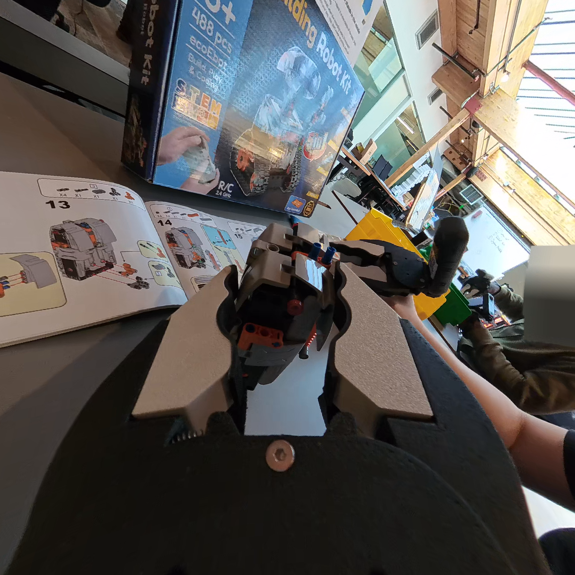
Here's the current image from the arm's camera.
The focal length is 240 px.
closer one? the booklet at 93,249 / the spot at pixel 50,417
The spot at pixel 50,417
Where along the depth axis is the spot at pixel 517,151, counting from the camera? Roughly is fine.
191 in
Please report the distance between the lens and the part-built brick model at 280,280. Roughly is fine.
4 in
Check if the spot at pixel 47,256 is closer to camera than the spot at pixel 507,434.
Yep
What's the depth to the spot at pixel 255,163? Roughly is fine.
12 in
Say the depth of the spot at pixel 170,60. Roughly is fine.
8 in
